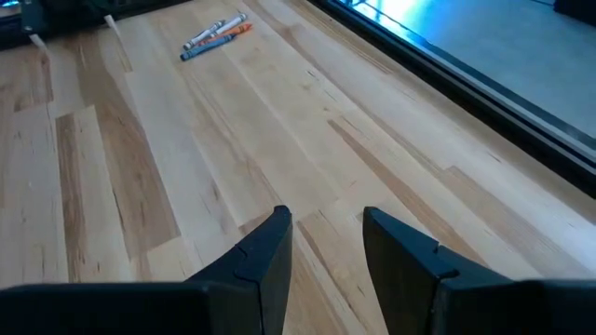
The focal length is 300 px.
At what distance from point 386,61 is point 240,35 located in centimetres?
22.0

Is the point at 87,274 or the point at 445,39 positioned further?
the point at 445,39

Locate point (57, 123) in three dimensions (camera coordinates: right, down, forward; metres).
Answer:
(-0.289, -0.051, 0.349)

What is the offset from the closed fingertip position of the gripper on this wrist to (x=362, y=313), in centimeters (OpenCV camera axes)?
(3.1, 8.4, 10.2)

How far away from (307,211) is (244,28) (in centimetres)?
33.5

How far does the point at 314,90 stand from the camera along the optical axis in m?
0.367

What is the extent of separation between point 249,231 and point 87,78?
1.101 ft

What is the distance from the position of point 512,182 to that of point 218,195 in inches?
10.61

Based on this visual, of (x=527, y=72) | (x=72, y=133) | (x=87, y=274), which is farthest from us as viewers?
(x=527, y=72)

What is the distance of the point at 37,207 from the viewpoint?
276mm

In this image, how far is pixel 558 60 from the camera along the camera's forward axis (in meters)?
1.853

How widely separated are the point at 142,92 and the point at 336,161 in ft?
0.869

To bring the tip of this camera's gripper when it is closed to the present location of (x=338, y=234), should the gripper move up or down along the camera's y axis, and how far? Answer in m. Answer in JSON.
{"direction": "down", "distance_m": 0.037}

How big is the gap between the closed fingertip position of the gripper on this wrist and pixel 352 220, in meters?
0.153

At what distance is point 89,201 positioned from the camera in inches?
10.97

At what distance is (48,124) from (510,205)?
492mm

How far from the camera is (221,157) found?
306 mm

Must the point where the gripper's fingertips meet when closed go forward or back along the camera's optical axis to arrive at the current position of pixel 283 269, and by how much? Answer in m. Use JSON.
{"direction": "back", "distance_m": 0.030}

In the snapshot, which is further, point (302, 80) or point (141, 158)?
point (302, 80)

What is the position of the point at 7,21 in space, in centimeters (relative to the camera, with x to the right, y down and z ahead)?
(-46.0, -22.5, 46.5)

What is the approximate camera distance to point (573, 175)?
0.880 feet

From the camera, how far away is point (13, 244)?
254mm

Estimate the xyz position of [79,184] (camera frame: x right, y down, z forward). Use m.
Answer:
(-0.219, 0.017, 0.291)

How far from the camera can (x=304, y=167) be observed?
0.294 m

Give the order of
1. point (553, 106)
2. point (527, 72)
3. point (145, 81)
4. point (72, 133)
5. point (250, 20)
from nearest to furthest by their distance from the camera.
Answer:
point (72, 133), point (145, 81), point (250, 20), point (553, 106), point (527, 72)

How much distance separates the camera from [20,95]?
1.260ft

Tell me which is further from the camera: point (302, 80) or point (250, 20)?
point (250, 20)
